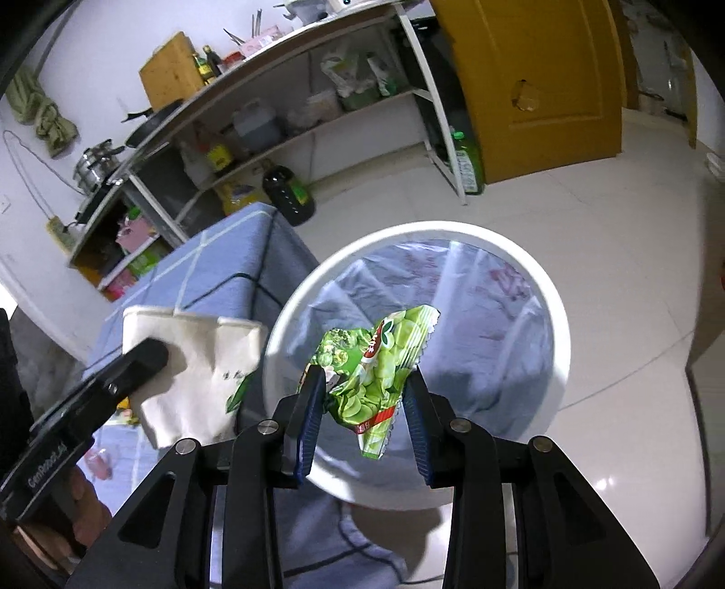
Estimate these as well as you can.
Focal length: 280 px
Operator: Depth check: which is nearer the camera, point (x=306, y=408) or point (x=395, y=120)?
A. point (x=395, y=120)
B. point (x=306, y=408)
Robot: B
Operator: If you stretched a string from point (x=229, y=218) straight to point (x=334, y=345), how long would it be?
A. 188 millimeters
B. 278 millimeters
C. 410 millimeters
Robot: C
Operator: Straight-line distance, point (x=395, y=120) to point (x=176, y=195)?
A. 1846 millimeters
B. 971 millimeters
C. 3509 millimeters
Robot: B
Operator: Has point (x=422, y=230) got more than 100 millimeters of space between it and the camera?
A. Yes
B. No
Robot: A
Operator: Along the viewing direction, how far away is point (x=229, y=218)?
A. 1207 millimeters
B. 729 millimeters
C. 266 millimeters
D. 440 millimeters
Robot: D
